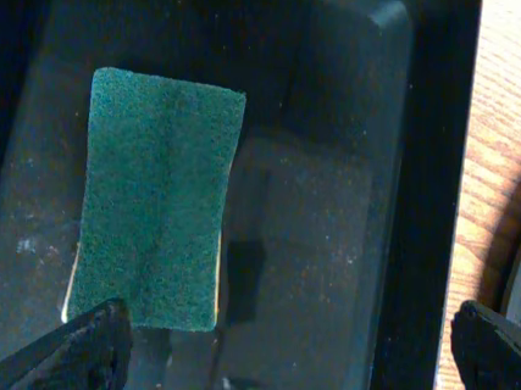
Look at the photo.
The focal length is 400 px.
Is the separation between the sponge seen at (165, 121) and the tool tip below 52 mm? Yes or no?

No

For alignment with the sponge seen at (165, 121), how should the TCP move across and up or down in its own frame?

Left 45 mm and up 28 mm

